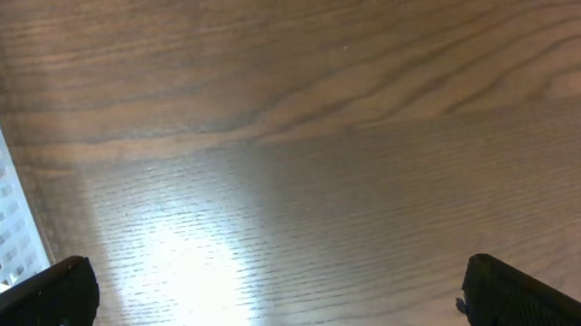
The point at (24, 21) has a depth from the camera of 25.9 centimetres.
The point at (170, 316) has a depth from the camera of 32.9 centimetres.
The point at (239, 235) has a depth from the camera of 31.4 centimetres.
The point at (53, 152) has a depth from the camera of 28.4 centimetres.
